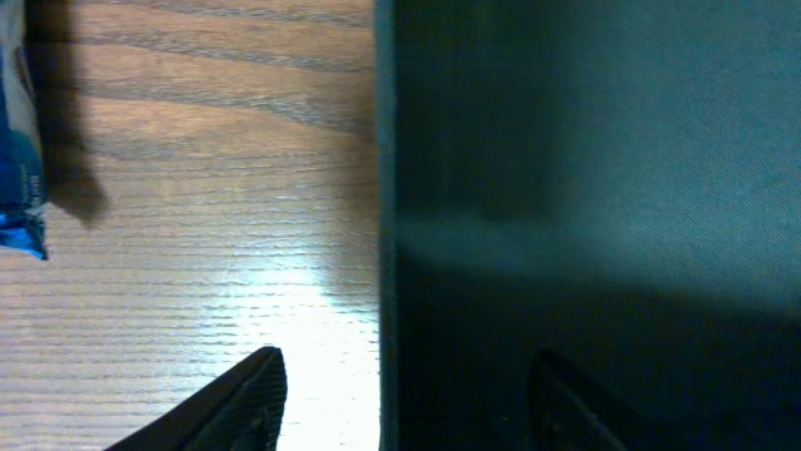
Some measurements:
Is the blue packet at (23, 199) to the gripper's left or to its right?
Looks like left.
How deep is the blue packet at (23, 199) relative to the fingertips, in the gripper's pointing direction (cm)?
About 3.5 cm along the axis.
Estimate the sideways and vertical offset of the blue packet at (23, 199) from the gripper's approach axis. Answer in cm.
You'd move 10.8 cm to the left and 2.8 cm up.
